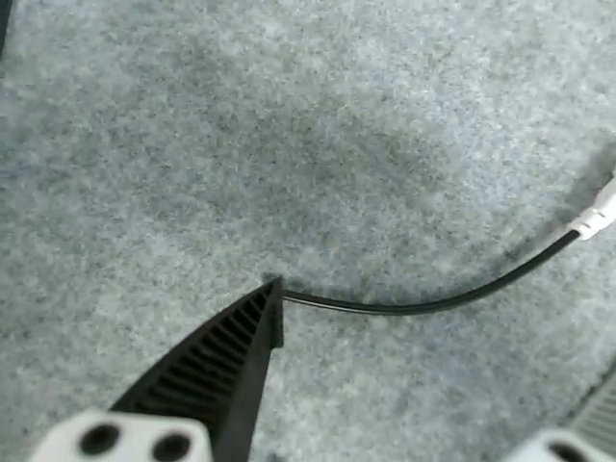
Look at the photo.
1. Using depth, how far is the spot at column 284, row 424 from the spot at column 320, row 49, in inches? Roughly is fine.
about 6 inches
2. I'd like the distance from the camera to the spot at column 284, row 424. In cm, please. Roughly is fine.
about 16 centimeters
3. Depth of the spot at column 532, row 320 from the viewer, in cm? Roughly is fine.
about 17 centimeters
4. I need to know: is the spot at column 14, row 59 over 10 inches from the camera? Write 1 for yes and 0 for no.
0
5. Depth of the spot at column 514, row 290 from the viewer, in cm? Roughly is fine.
about 17 centimeters
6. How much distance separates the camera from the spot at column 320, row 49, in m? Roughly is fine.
about 0.17 meters
